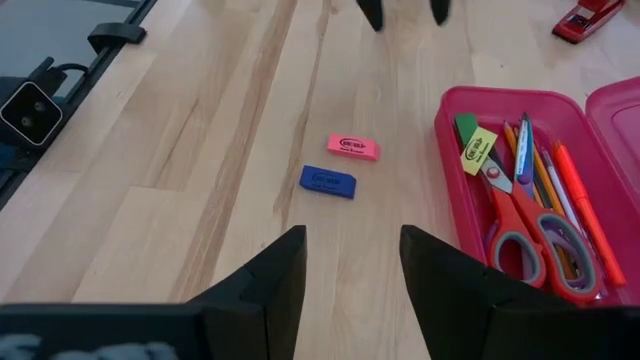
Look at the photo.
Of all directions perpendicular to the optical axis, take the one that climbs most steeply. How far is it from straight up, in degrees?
58°
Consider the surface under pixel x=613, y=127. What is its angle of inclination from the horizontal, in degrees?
11°
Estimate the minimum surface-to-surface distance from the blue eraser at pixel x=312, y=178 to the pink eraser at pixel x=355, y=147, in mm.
23 millimetres
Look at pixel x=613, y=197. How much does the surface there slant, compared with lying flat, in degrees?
72°
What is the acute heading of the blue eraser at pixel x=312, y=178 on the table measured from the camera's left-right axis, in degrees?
13°
